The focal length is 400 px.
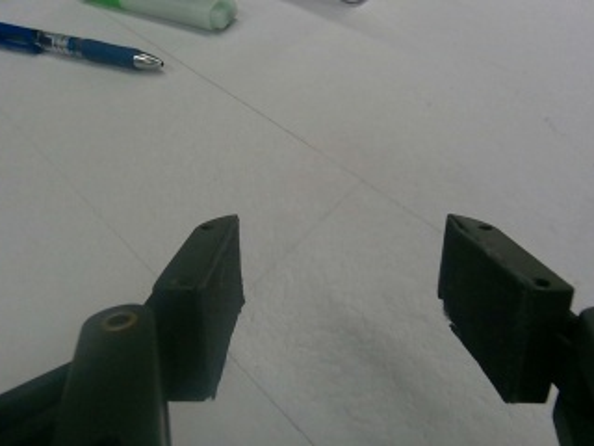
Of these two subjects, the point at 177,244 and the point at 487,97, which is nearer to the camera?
the point at 177,244

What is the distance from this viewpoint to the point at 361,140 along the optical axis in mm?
196

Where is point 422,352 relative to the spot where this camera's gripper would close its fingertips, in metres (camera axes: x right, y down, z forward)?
(0.033, 0.039, 0.029)

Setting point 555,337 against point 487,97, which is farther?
point 487,97

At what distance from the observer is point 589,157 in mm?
180

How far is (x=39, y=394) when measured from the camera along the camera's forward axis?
62mm

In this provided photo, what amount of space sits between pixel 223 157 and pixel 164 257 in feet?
0.188

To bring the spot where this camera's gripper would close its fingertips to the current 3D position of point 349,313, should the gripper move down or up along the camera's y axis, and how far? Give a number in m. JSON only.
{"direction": "down", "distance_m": 0.027}

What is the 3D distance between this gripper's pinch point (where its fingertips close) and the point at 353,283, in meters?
0.049

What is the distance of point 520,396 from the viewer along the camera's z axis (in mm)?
73

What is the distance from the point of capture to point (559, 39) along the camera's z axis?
224mm

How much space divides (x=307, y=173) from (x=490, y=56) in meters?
0.128

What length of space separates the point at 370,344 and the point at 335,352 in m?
0.013

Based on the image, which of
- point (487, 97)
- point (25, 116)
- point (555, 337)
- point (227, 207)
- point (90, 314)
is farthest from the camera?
point (25, 116)

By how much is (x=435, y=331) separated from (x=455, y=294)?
0.058 metres

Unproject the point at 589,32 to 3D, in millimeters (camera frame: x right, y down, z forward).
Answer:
(168, -109, 225)

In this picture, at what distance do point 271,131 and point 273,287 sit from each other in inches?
3.32

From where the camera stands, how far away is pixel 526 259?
76mm

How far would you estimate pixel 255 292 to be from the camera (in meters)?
0.159

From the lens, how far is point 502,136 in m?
0.190

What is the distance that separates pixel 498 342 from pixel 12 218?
205 mm

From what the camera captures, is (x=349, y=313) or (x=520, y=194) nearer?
(x=349, y=313)

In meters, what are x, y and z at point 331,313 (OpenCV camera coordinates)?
(0.013, 0.034, 0.152)

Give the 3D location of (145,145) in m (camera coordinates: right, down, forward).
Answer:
(-0.077, -0.039, 0.206)

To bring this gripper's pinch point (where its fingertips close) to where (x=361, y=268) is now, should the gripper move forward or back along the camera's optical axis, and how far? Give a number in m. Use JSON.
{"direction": "forward", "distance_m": 0.048}

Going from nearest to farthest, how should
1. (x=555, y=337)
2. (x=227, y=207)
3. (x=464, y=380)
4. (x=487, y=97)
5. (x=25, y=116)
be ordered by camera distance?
(x=555, y=337), (x=464, y=380), (x=227, y=207), (x=487, y=97), (x=25, y=116)

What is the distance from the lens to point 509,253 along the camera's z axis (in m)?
0.078
